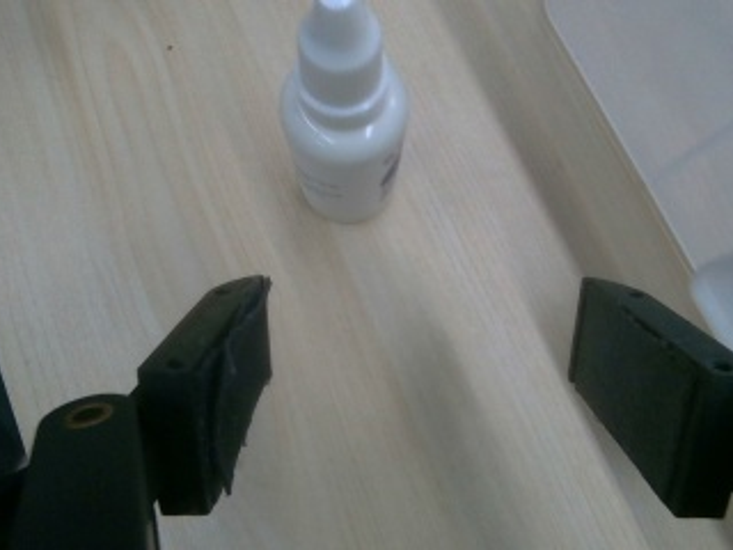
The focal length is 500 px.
The spot at pixel x=353, y=406 — depth?
roughly 6.0 in
In this image, is the spot at pixel x=188, y=124 over 5 in away from the camera? Yes or no?
yes
Is the spot at pixel x=127, y=257 nearer to the camera than the bottle at x=344, y=118, or the other way round?
the bottle at x=344, y=118
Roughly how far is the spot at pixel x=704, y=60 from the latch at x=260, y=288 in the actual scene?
not in view
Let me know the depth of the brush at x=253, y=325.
no brush in this image
